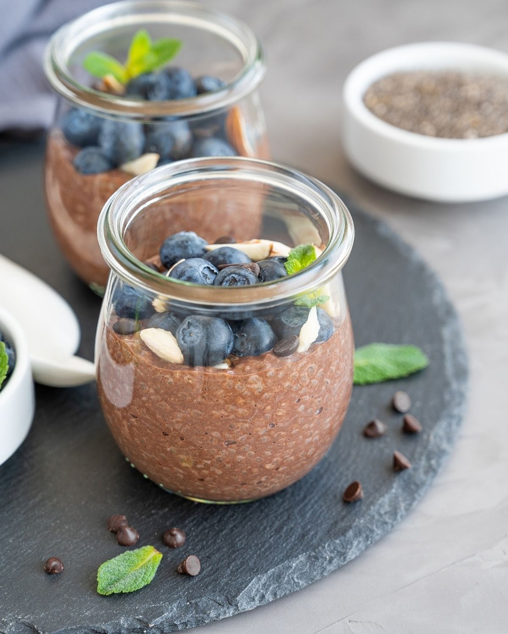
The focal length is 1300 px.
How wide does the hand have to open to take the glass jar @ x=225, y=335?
About 69 millimeters

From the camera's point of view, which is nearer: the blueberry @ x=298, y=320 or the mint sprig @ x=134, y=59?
The blueberry

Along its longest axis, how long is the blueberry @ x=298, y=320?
About 16 millimeters

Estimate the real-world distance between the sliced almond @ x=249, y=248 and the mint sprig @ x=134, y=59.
About 111 millimeters

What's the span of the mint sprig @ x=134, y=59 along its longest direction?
About 34 millimeters

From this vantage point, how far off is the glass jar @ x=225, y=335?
About 335 millimeters

